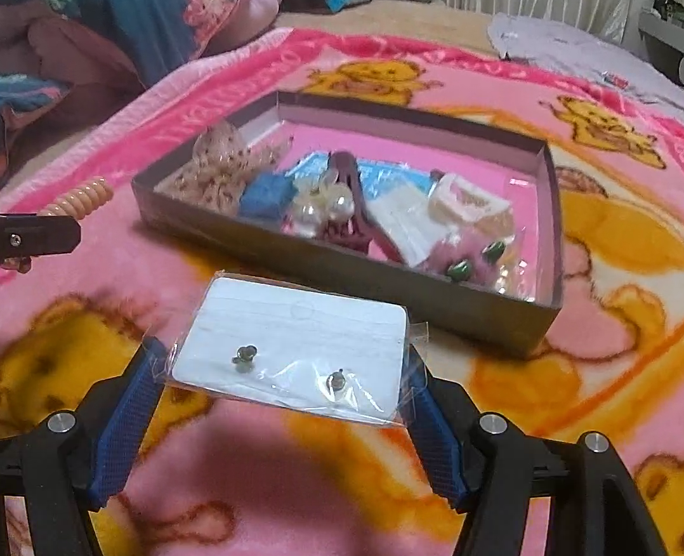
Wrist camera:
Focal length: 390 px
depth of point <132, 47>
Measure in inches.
16.6in.
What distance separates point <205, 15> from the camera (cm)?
49.1cm.
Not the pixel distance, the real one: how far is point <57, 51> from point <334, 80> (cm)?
45.4cm.
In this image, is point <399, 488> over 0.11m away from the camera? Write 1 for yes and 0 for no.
1
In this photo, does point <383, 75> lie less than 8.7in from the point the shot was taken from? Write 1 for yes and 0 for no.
0
